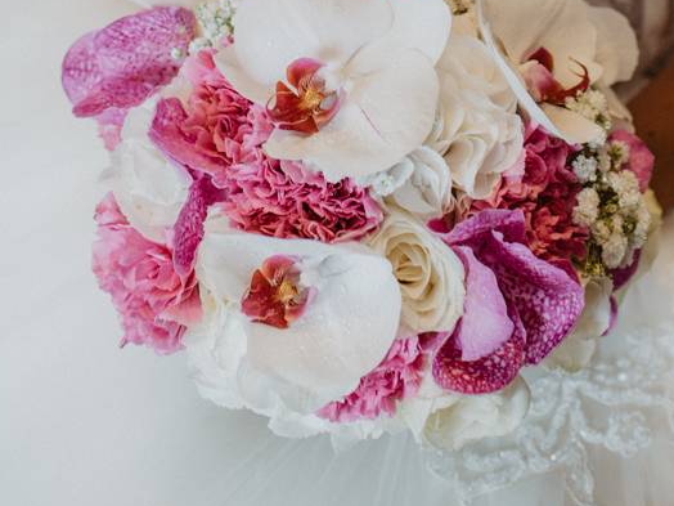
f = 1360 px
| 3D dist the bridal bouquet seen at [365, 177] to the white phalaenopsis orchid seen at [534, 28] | 4.8 inches |
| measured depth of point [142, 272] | 21.6 inches |
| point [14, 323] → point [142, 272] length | 5.8 inches |
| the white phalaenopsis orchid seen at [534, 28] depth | 23.6 inches |
